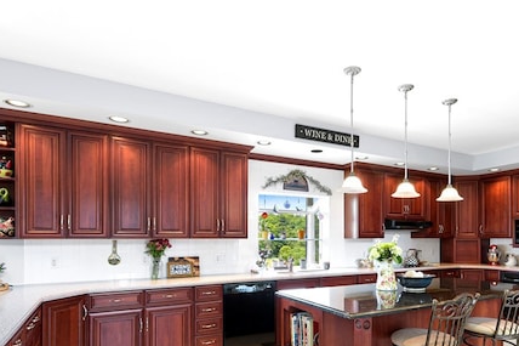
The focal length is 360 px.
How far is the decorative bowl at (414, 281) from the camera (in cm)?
305.5
